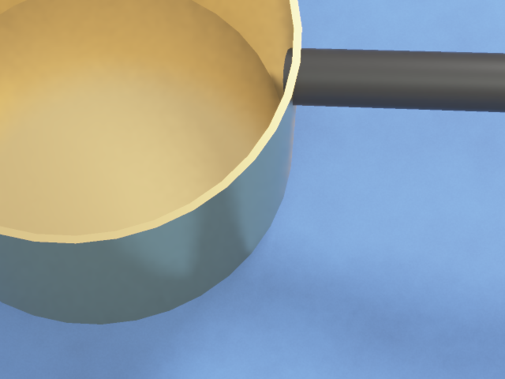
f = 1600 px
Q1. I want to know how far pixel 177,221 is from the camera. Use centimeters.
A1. 58.2

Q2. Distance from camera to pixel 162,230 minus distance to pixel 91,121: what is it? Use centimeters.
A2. -11.4

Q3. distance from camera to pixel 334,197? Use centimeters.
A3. 68.5

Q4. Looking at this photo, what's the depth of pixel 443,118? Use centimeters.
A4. 70.0

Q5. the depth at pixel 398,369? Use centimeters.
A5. 65.4

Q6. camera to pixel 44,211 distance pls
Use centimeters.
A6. 68.0

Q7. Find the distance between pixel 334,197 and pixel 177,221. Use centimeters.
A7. 12.0

